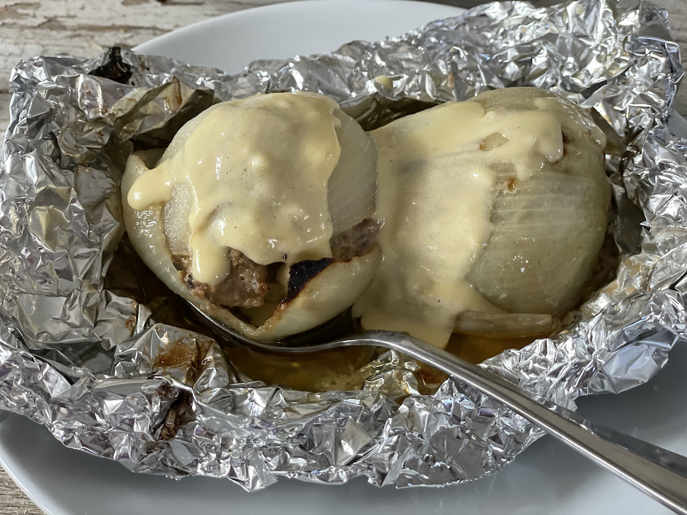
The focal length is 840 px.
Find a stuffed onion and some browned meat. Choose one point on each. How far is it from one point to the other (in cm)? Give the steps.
Stuffed onion: at (487, 216), depth ≈ 26.5 cm
Browned meat: at (262, 276), depth ≈ 26.1 cm
Difference in the image plane ≈ 7.3 cm
Depth difference = 26.5 - 26.1 = 0.4 cm
Straight-line distance = sqrt(difference in the image plane^2 + depth difference^2) = sqrt(7.3^2 + 0.4^2) = 7.3 cm
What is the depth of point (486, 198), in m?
0.265
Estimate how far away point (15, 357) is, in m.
0.245
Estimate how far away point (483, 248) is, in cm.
26.6
